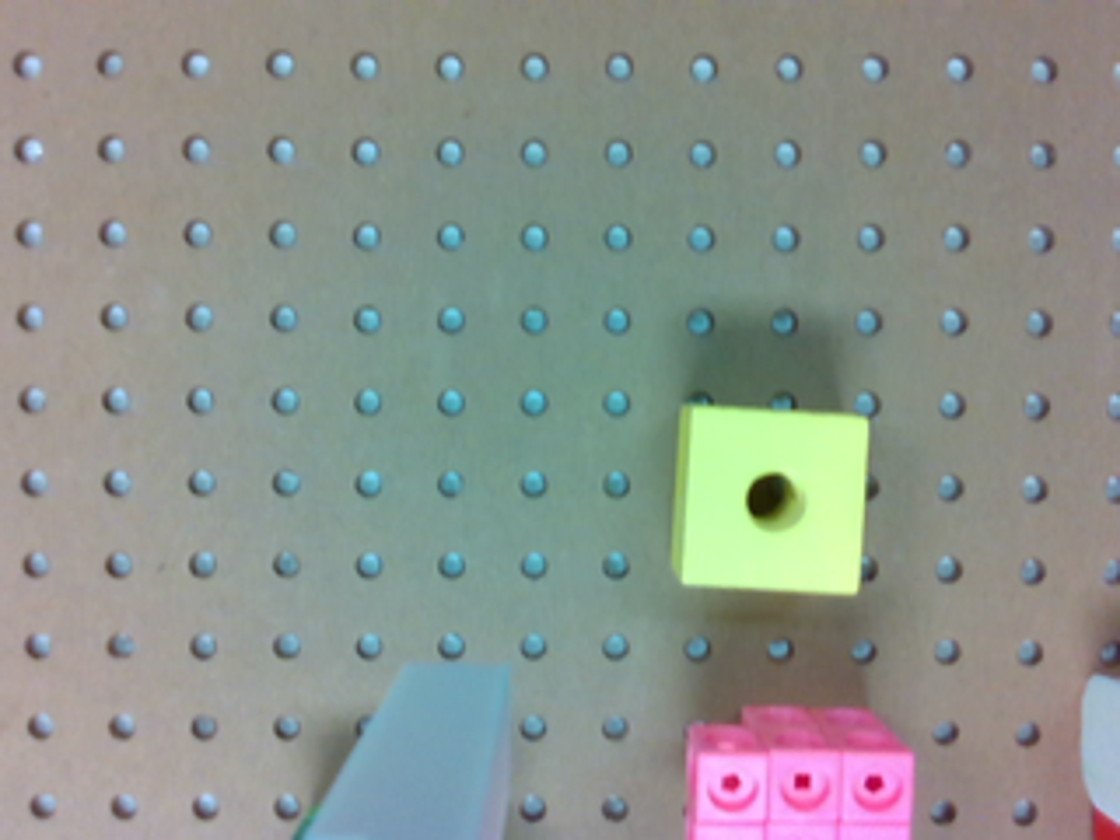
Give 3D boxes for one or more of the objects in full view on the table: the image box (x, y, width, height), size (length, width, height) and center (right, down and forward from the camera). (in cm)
1. pink plastic block: [742, 707, 98, 119], [2.1, 2.1, 4.1], [6.5, 9.7, 31.2] cm
2. pink plastic block: [816, 707, 98, 119], [2.2, 1.9, 4.0], [8.6, 9.8, 31.3] cm
3. yellow cube: [672, 406, 196, 189], [5.2, 5.0, 3.3], [5.9, 2.2, 31.3] cm

